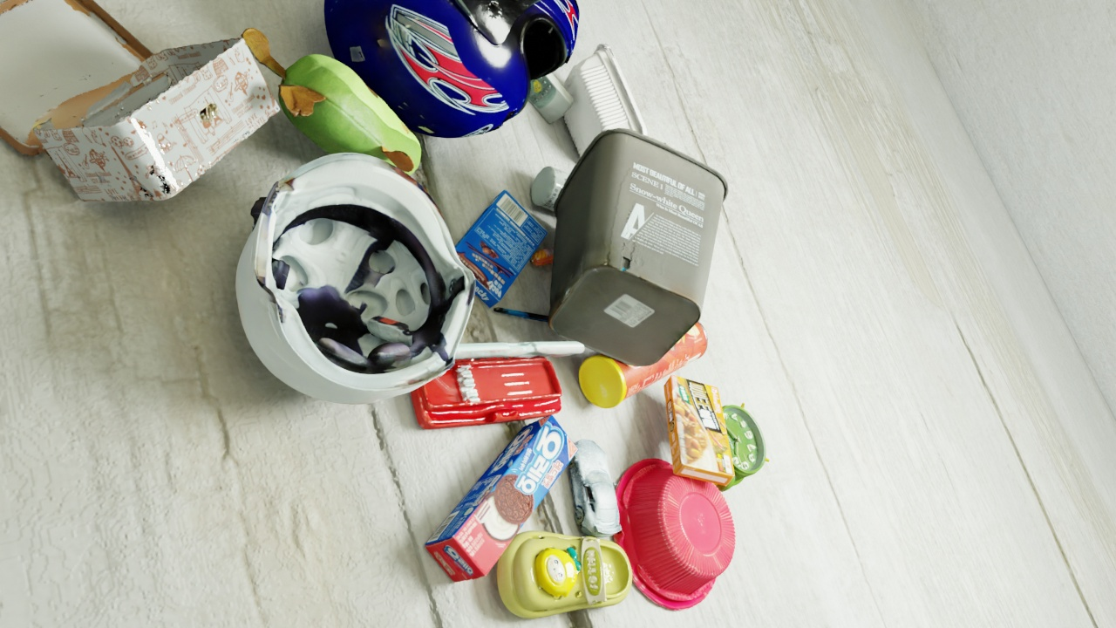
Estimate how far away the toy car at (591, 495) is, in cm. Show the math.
Opposite edges: (587, 439), (602, 538)
Physical size across the view: about 12.1 cm
Size in the image = sqrt((602 - 587)^2 + (538 - 439)^2) = 100 px
Focal length: about 800 px
Depth = focal length * physical size / size in the image = 800 * 12.1 / 100 = 96.8 cm
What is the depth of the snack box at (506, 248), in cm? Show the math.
Opposite edges: (539, 221), (477, 295)
Physical size across the view: about 12.5 cm
Size in the image = sqrt((539 - 477)^2 + (295 - 221)^2) = 97 px
Depth = focal length * physical size / size in the image = 800 * 12.5 / 97 = 103.1 cm
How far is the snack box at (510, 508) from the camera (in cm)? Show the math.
Opposite edges: (560, 425), (446, 574)
Physical size across the view: about 20.5 cm
Size in the image = sqrt((560 - 446)^2 + (574 - 425)^2) = 188 px
Depth = focal length * physical size / size in the image = 800 * 20.5 / 188 = 87.2 cm
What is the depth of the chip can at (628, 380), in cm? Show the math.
Opposite edges: (579, 387), (707, 347)
Physical size across the view: about 18.2 cm
Size in the image = sqrt((707 - 579)^2 + (387 - 347)^2) = 134 px
Depth = focal length * physical size / size in the image = 800 * 18.2 / 134 = 108.7 cm
